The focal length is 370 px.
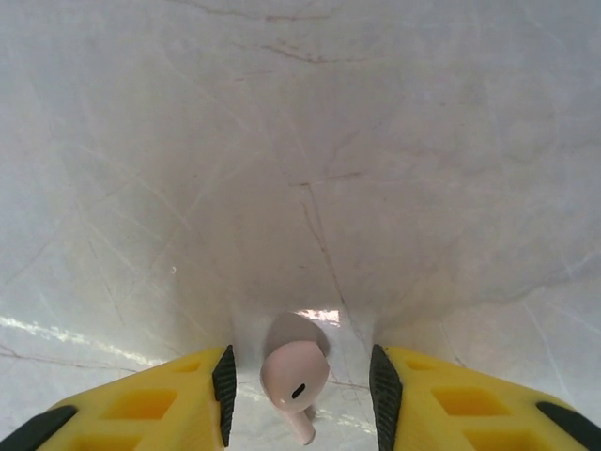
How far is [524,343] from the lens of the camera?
0.291ft

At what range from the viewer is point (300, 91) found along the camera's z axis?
0.070 meters

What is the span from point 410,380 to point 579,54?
6.6 cm

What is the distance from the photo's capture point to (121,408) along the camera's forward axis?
0.217ft

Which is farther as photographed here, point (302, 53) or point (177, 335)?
point (177, 335)

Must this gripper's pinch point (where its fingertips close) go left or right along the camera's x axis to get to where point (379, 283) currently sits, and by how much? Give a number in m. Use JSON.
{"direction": "right", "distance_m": 0.018}

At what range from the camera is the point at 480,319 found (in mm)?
87

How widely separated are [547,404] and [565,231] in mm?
36

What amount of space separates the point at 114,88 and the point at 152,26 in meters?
0.014

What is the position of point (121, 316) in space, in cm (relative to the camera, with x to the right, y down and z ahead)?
(-4.4, 2.2, 9.2)

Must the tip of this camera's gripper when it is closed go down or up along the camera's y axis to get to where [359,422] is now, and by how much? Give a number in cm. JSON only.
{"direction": "down", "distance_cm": 1.9}

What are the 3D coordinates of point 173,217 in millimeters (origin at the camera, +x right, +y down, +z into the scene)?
(-27, -2, 81)

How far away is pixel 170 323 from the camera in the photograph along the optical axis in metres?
0.092

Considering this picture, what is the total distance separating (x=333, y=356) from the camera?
0.093m

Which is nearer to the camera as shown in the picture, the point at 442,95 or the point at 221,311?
the point at 442,95

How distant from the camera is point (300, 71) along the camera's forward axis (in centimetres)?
6.8

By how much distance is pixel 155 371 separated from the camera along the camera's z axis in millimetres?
75

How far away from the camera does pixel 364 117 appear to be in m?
0.071

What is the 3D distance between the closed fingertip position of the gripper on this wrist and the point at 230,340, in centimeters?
1.9

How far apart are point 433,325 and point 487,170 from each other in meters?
0.038

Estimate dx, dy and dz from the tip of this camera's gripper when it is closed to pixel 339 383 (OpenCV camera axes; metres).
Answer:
(0.010, 0.006, 0.004)

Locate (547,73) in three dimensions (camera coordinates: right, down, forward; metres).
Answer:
(0.046, -0.028, 0.066)

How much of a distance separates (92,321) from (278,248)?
0.053 meters

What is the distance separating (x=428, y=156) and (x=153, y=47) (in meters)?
0.056
